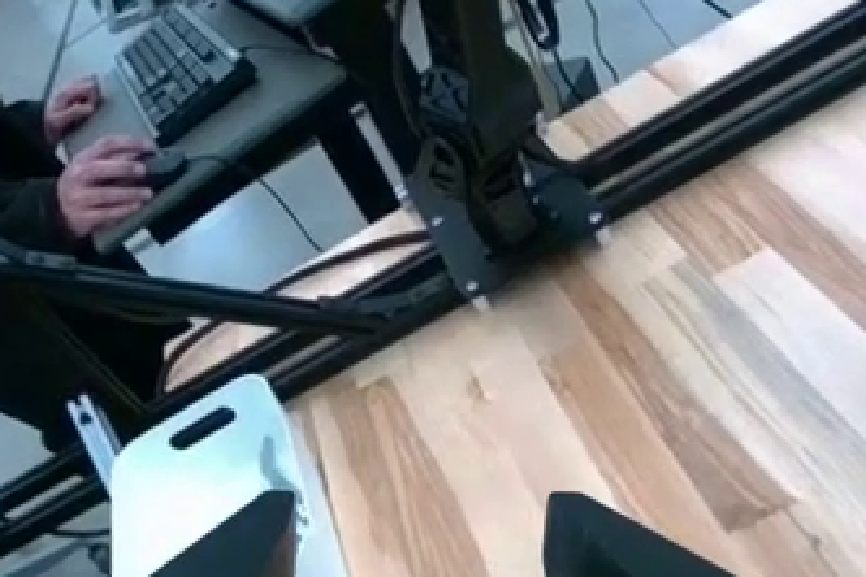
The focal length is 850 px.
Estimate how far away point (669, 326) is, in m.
0.574
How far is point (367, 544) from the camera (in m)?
0.581
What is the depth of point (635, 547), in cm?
8.7
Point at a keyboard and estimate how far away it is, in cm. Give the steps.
Position in the image: (180, 68)
Opposite edges: (136, 101), (219, 39)
Size in the image = sqrt((219 - 136)**2 + (101 - 39)**2) = 104 px
Physical size ~ 14.4 cm
Distance from the camera = focal length * physical size / size in the image = 850 * 14.4 / 104 = 117.7 cm
